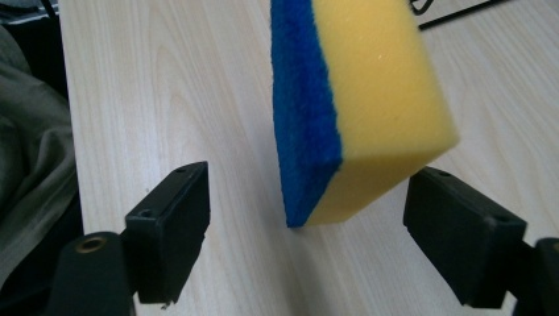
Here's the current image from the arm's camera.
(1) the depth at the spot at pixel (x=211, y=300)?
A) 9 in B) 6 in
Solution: B
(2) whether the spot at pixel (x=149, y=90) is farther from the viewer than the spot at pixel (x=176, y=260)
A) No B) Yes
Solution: B
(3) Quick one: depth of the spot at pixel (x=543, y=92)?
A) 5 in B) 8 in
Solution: B
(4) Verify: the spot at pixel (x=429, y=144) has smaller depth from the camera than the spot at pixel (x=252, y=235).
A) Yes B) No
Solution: A
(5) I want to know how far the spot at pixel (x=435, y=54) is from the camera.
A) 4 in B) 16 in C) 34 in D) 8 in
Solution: D
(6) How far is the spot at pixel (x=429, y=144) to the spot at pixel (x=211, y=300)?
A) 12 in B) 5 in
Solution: B
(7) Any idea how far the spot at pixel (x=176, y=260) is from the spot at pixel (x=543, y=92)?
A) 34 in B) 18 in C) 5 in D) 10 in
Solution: D
